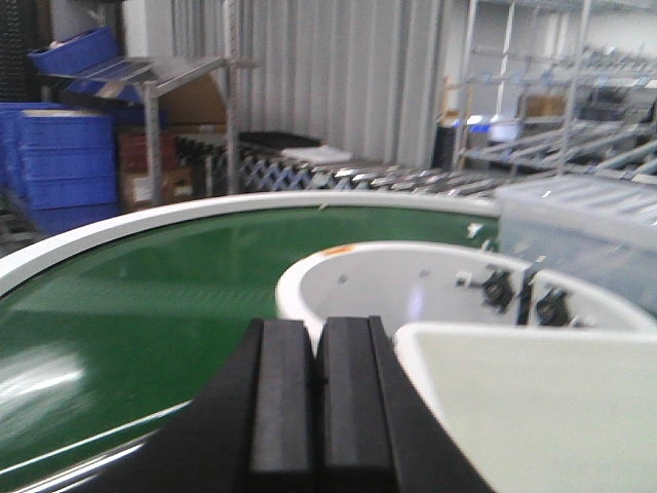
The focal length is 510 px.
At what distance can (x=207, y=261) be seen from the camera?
3.782ft

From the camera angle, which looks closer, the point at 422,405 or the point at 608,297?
the point at 422,405

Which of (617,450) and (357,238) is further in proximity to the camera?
(357,238)

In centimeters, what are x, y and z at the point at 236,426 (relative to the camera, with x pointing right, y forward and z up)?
(-1.3, 8.3, -3.3)

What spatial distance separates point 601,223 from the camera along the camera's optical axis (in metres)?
1.010

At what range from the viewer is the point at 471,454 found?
0.420m

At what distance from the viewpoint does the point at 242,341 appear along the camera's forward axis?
0.370ft

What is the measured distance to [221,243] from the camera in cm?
126.8

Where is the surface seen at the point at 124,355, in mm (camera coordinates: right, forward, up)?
(-285, 765, -195)

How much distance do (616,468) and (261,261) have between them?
84.2cm

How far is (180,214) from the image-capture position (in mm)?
1442

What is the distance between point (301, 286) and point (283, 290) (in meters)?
0.052

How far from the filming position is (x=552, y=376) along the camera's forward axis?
39.9 cm

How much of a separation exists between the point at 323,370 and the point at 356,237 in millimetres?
1263

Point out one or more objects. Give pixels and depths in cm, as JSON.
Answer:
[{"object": "box", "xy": [524, 412], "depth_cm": 40.7}, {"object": "green belt", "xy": [154, 308], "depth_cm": 91.7}]

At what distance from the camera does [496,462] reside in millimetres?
421

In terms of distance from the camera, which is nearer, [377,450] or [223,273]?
[377,450]

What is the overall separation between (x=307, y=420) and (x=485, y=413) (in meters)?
0.367
